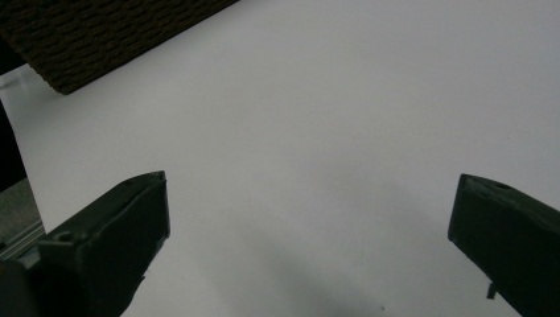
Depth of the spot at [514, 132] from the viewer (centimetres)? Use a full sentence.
The camera is separated from the spot at [514, 132] by 18 centimeters.
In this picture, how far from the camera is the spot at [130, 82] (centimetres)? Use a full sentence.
In this image, the depth of the spot at [130, 82] is roughly 35 centimeters.
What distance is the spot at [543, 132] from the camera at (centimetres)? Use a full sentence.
The distance between the lens and the spot at [543, 132] is 18 centimeters.
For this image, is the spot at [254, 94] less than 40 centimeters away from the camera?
yes
